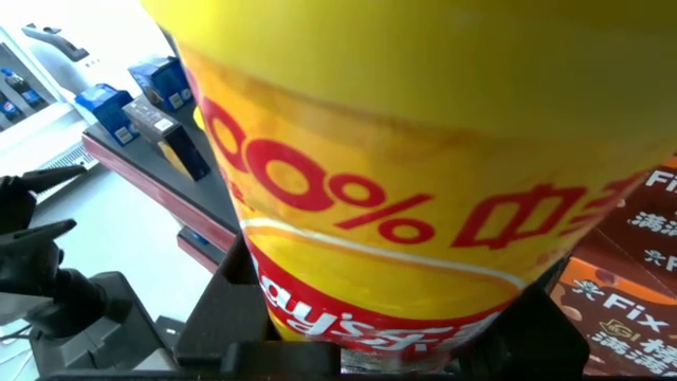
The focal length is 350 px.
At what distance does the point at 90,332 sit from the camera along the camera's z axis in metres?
0.491

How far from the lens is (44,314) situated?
0.462 metres

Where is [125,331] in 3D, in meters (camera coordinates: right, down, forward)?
(-0.302, 0.203, 0.489)

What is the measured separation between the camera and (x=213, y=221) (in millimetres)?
473

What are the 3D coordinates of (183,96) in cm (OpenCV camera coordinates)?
(-27.9, -16.9, 62.7)

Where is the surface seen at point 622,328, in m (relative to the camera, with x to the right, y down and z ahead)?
(0.165, 0.081, 0.198)

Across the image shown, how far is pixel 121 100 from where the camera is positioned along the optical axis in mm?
588

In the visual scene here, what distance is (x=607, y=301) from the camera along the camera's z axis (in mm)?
191

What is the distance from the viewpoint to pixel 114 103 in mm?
582

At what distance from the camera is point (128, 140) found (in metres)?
0.606

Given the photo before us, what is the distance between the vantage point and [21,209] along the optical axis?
41.4 centimetres

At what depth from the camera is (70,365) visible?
0.464 m
